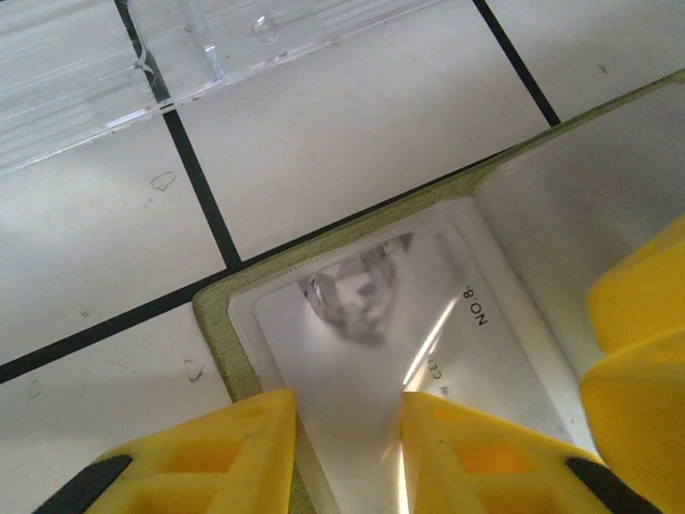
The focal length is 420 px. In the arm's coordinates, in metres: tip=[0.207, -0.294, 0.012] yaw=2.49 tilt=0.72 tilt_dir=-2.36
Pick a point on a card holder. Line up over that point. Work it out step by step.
Card holder: at (230, 321)
Spot straight below the gripper: (345, 412)
Error right in the image ≈ -0.027 m
Error up in the image ≈ 0.021 m
Image right, in the arm's axes = (cos(yaw), sin(yaw)) = (cos(2.49), sin(2.49)) = (-0.795, 0.606)
Image up, in the arm's axes = (-sin(yaw), cos(yaw)) = (-0.606, -0.795)
Move = error right × image right + error up × image up = -0.027 × (-0.795, 0.606) + 0.021 × (-0.606, -0.795) = (0.009, -0.033) m
Target = tip + move = (0.207, -0.294) + (0.009, -0.033) = (0.216, -0.327) m
Length of the move = √(0.009² + (-0.033)²) = 0.034 m
Lined up to begin with (within 0.02 m)? 0.034 ≥ 0.02, so no
